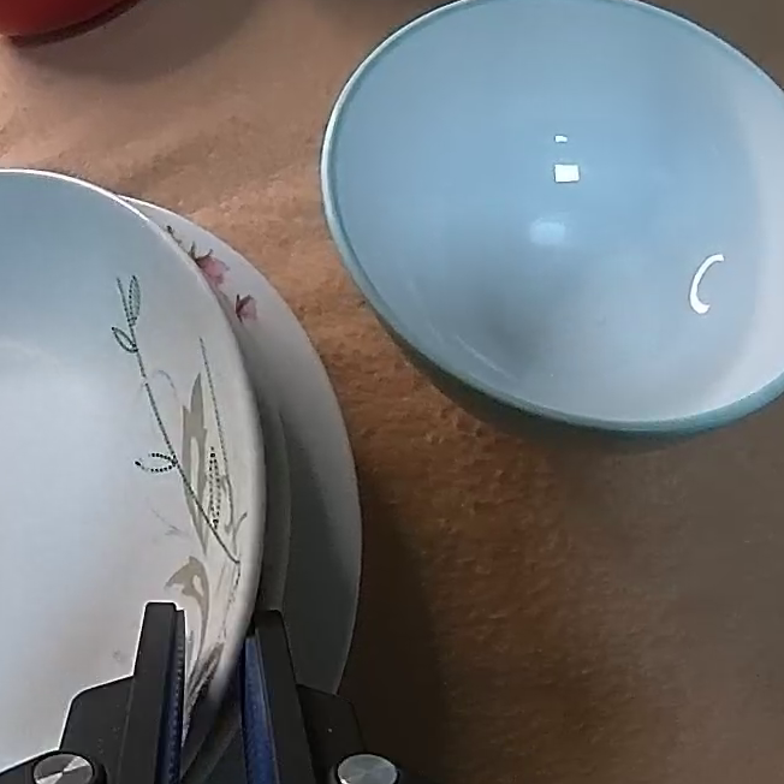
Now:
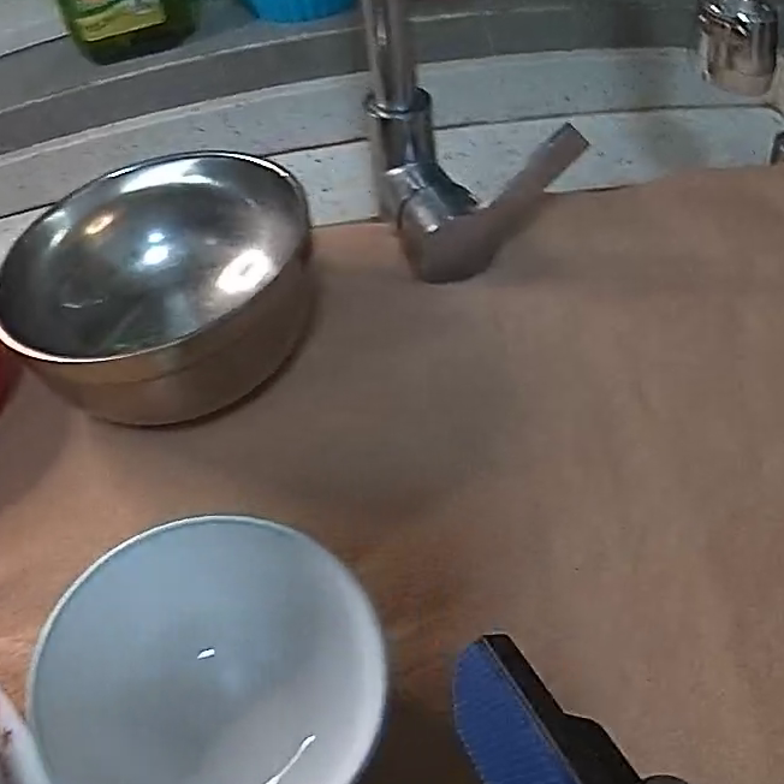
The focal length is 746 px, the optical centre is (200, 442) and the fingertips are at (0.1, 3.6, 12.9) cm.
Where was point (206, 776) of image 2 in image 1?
[577, 325]
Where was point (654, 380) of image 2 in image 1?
out of view
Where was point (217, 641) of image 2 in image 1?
[574, 156]
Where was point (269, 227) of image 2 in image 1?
out of view
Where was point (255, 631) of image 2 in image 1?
[623, 145]
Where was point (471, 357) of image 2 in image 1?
out of view
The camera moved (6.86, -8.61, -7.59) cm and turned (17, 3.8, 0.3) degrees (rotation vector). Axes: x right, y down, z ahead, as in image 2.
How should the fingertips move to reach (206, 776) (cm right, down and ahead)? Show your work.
Same point in image 1: (577, 325)
Lens distortion: significant, but it mostly cancels in the depth
With the camera's turn undone = (577, 325) rotated by (-17, -3.8, -0.3) degrees = (516, 546)
Parallax in x = 516 - 206 = 310 px
Pixels from centre = 516 - 200 = 316 px
Depth = (focal length · move right - pixels from centre · move ahead) / parallax = (746 · 6.86 - 316 · (-7.59)) / 310 = (5117.56 - (-2398.44)) / 310 = 7516 / 310 = 24.2 cm
Right of the camera ≈ 0.2 cm
Down from the camera ≈ 11.7 cm
Offset = (right, down, depth) - fingertips = (0.2, 11.7, 24.2) - (0.1, 3.6, 12.9) = (0.1, 8.1, 11.3) cm
Would the fingertips close on that exact spot? no
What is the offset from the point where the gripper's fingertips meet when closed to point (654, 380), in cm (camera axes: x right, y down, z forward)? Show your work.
Same point in image 1: out of view, so can't triangulate
Depth ≈ 28.0 cm
Right of the camera ≈ 19.7 cm
Down from the camera ≈ -2.7 cm
Offset = (right, down, depth) - fingertips = (19.7, -2.7, 28.0) - (0.1, 3.6, 12.9) = (19.6, -6.3, 15.1) cm
Would the fingertips close on that exact spot? no
